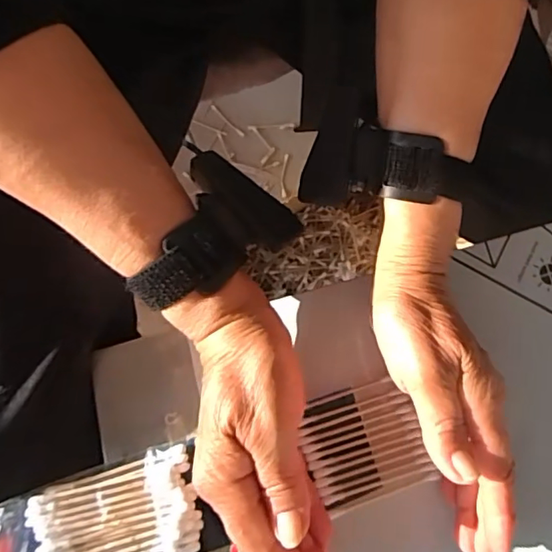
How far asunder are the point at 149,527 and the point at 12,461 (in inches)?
3.16

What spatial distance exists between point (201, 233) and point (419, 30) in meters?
0.147

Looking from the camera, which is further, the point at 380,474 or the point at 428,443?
the point at 380,474

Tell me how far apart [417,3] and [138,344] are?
0.827 feet

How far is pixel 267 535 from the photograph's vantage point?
0.872 ft

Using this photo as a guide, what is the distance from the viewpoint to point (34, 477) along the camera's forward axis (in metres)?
0.338

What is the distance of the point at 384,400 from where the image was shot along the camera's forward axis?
12.87 inches

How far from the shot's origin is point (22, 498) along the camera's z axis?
326mm

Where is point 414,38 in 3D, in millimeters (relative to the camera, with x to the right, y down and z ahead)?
(70, -120, 248)

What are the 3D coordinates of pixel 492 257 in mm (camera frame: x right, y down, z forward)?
(147, -13, 337)

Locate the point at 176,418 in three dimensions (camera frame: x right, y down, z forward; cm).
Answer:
(-5.4, 8.1, 33.8)

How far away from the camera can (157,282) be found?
10.46 inches

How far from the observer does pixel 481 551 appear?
0.931 feet

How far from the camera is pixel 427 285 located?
0.895 ft

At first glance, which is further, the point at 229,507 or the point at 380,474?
the point at 380,474

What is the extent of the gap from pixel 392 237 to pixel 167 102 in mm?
175

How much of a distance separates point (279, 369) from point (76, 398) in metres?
0.141

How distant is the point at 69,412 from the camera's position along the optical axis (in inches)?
13.52

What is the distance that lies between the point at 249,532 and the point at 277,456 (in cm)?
3.8

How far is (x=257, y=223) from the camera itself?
30.7cm
